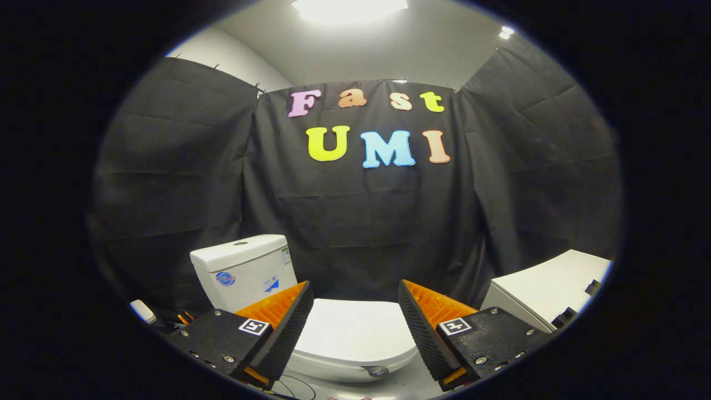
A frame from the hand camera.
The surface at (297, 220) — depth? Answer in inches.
44.0 in

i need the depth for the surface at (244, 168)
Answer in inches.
44.8 in

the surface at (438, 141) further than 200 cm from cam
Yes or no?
no

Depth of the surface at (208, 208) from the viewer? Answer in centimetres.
86.3 cm

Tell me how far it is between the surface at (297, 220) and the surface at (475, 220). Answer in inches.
45.3 in

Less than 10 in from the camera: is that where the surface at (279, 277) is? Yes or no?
no

